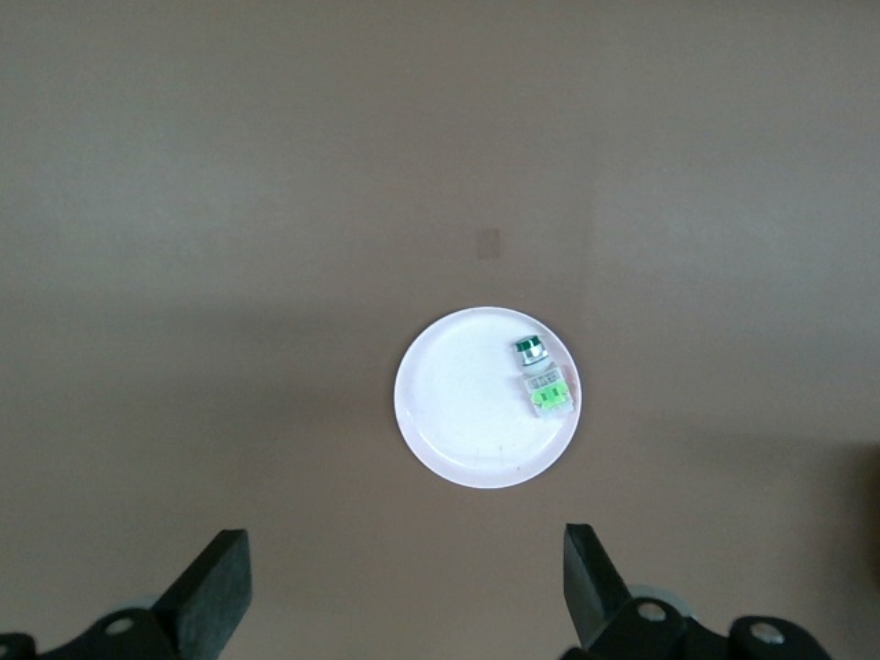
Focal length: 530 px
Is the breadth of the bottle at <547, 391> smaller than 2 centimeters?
Nope
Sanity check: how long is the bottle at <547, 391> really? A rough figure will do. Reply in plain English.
About 8 centimeters.
